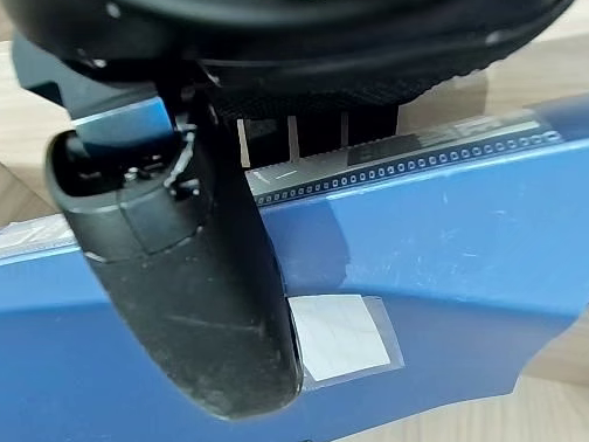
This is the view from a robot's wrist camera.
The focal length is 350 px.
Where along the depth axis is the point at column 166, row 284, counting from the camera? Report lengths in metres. 0.062 metres, roughly.
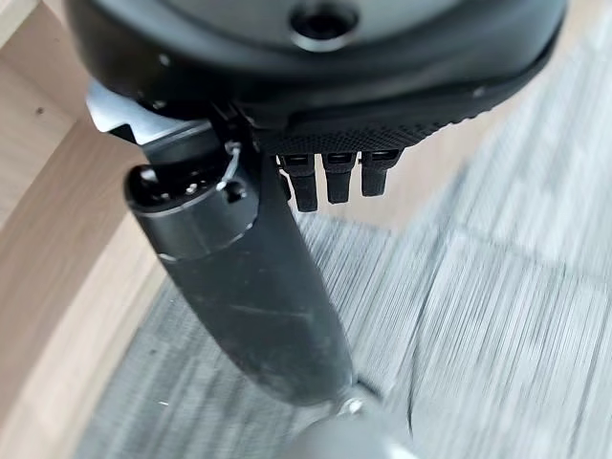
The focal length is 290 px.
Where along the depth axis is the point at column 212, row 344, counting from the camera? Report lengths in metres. 0.593 metres, roughly.
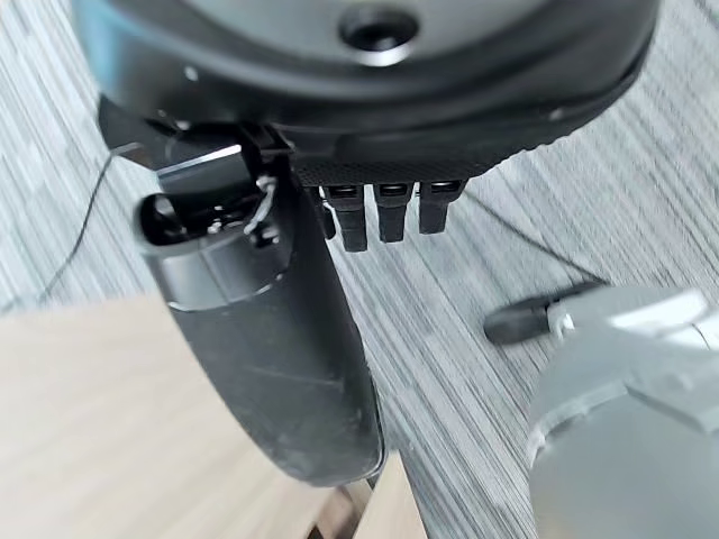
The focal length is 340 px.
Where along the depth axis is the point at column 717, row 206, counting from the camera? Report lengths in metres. 0.486 metres, roughly.
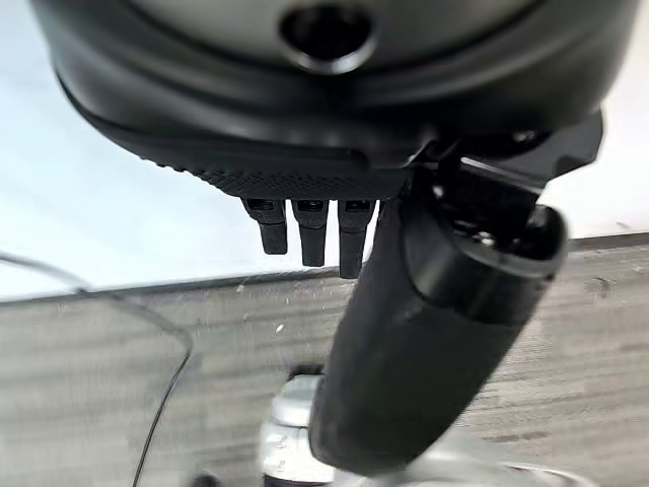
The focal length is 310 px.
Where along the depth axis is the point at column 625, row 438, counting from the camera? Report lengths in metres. 0.666 metres, roughly.
